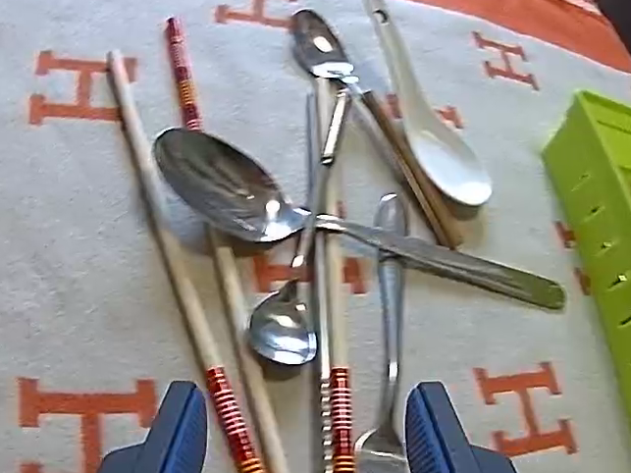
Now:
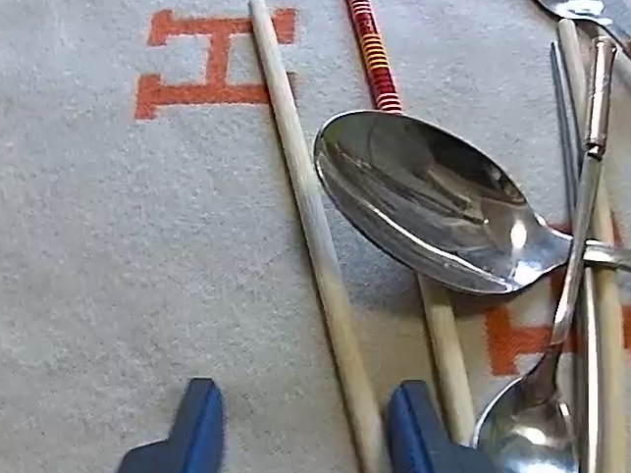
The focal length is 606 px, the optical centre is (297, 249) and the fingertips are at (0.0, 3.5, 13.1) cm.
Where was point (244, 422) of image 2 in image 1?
[106, 312]
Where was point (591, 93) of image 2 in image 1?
[330, 126]
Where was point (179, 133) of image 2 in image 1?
[58, 136]
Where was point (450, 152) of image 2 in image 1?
[233, 156]
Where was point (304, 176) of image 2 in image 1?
[146, 164]
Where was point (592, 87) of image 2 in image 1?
[331, 123]
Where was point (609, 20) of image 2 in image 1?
[355, 77]
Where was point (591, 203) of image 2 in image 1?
[322, 194]
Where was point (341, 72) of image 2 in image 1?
[165, 104]
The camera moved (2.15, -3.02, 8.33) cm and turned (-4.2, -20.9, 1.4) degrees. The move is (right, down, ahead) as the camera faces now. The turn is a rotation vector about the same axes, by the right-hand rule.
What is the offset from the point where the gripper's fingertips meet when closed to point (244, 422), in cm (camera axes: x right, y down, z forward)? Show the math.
Same point in image 1: (106, 312)
Lens distortion: small
Without the rotation = (106, 312) rotated by (4.2, 20.9, -1.4) degrees = (334, 267)
Parallax in y = 267 - 422 = -155 px
Pixels from centre = 267 - 249 = 18 px
Depth = (focal length × move down - pixels from centre × move ahead) / parallax = (606 × (-3.02) - 18 × 8.33) / (-155) = (-1830.12 - 149.94) / (-155) = -1980.06 / (-155) = 12.8 cm
Right of the camera = (x - centre x) × depth / focal length = (244 - 297) × 12.8 / 606 = -1.1 cm
Down from the camera = (y - centre y) × depth / focal length = (422 - 249) × 12.8 / 606 = 3.7 cm
Offset = (right, down, depth) - fingertips = (-1.1, 3.7, 12.8) - (0.0, 3.5, 13.1) = (-1.1, 0.2, -0.3) cm
Between the fingers? yes
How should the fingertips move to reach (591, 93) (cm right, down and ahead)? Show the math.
Same point in image 1: (330, 126)
Lens distortion: too large to triangulate
Depth by eye ≈ 15.9 cm
Right of the camera ≈ 8.7 cm
Down from the camera ≈ -4.6 cm
Offset = (right, down, depth) - fingertips = (8.7, -4.6, 15.9) - (0.0, 3.5, 13.1) = (8.7, -8.1, 2.8) cm
Between the fingers? no
